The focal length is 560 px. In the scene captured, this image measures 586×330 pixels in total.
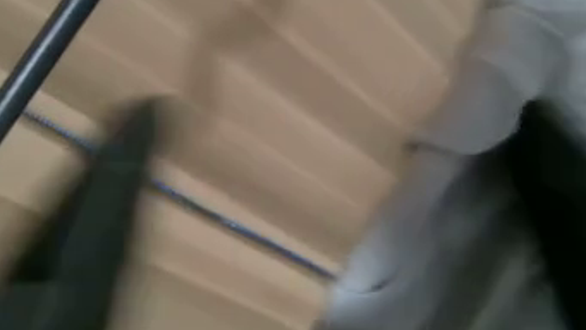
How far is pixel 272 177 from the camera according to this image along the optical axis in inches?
34.23

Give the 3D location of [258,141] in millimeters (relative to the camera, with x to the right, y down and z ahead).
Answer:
(-52, -37, 865)

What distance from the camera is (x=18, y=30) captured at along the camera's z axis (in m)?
0.64

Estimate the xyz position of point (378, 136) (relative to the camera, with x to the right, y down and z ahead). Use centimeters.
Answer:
(14.5, -5.0, 96.4)

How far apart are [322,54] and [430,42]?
18.1 centimetres

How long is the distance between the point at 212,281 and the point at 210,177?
9.28 inches

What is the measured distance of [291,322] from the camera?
3.518 ft

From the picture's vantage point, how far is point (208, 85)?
77.1 centimetres

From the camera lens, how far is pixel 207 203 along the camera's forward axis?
80.6 centimetres

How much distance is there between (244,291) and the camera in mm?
981

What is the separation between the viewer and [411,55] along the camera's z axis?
0.90m

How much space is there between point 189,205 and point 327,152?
24.0 cm

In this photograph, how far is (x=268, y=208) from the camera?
86.4cm

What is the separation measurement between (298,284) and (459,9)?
0.54 m

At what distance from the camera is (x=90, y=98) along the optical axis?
2.232ft

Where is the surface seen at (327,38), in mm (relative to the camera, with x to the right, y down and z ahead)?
(52, -192, 850)

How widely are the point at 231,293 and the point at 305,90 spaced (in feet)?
1.24

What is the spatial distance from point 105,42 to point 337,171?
1.401 ft
